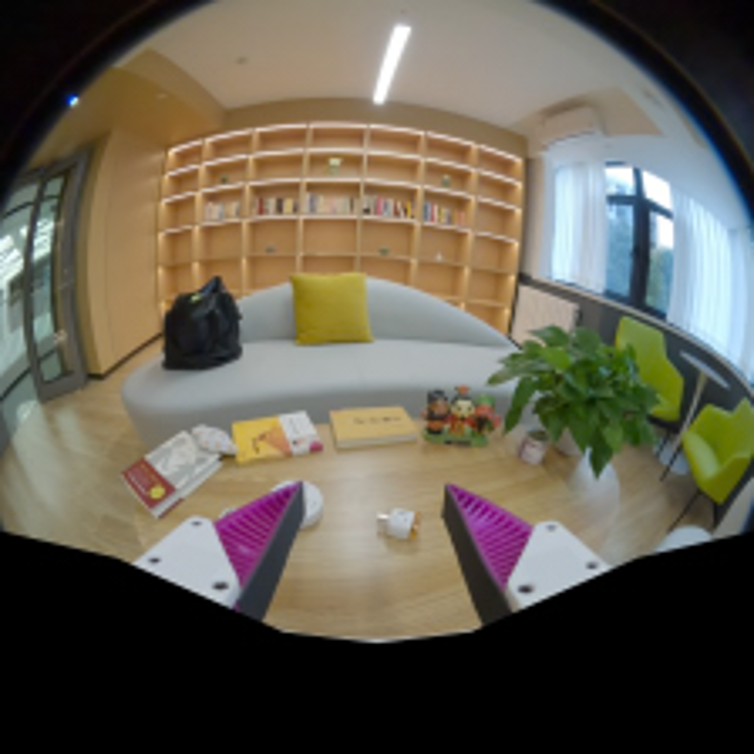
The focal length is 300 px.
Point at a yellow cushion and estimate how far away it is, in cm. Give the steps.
Location: (328, 307)
Edge pixels: (294, 307), (365, 307)
Size in the image = 365 - 294 = 71 px
True size ≈ 36.2 cm
Distance from the camera = focal length × true size / size in the image = 300 × 36.2 / 71 = 153.0 cm
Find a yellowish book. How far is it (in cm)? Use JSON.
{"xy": [351, 429], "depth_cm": 69.8}
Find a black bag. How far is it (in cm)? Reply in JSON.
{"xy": [200, 331], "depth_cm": 100.2}
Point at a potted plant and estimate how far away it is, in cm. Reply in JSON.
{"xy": [587, 388], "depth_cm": 53.3}
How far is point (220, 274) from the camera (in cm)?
262.1
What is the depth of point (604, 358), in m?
0.537
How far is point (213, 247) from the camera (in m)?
2.502
